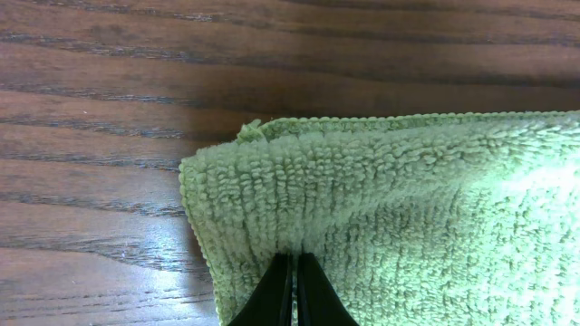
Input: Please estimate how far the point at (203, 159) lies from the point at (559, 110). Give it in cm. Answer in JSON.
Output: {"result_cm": 11.4}
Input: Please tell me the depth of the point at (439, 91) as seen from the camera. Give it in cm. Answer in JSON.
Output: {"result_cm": 9.1}
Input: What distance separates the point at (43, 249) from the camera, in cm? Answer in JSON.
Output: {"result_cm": 8.9}
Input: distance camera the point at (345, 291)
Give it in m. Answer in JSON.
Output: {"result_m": 0.093}
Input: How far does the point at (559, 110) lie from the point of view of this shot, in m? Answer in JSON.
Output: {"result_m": 0.096}
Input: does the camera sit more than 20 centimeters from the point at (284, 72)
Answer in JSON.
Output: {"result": false}
